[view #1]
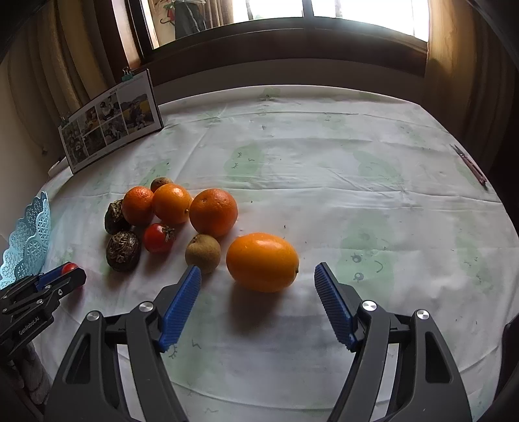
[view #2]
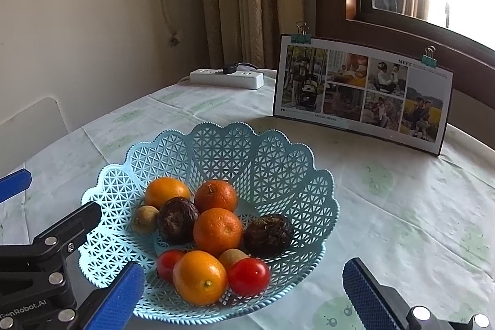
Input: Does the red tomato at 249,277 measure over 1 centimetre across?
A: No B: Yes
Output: B
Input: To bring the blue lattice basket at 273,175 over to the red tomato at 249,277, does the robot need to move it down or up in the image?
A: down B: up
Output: A
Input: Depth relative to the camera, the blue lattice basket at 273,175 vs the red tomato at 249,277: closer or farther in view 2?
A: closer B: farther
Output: B
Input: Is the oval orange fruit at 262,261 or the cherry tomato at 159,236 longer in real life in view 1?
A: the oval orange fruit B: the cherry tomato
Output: A
